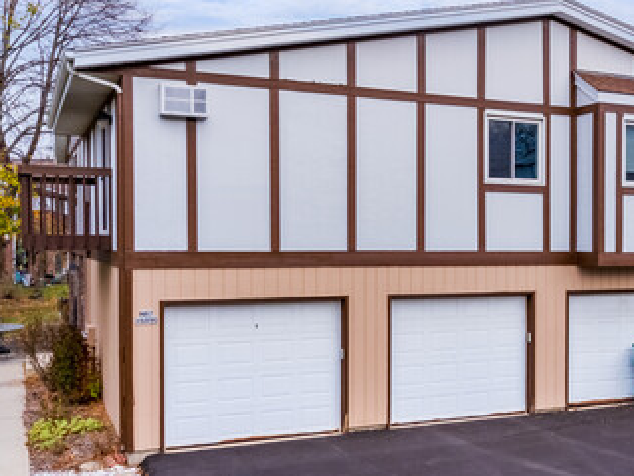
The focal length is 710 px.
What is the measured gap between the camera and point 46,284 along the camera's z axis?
122 feet

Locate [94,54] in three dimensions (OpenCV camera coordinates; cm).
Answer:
(-272, -228, 936)

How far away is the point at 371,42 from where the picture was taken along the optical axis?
1042cm

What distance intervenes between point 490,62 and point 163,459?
7.40 m

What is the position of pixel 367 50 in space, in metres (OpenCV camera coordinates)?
(0.76, -2.73, 10.39)

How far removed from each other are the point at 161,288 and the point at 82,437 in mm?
2517

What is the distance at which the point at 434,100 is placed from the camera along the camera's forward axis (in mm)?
10631

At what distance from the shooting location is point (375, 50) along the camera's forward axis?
10.4m

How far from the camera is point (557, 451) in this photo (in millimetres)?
9230

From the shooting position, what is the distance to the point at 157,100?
9587mm

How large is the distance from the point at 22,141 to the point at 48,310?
20.0 ft

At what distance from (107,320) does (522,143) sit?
7.11m

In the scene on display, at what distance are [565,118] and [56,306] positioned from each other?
21070 millimetres

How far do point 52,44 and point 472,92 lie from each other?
16.5 metres

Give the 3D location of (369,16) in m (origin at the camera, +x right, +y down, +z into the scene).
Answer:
(0.78, -3.18, 10.24)

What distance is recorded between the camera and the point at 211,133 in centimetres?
977

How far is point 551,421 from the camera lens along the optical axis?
10731mm

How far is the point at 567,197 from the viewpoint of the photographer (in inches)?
443
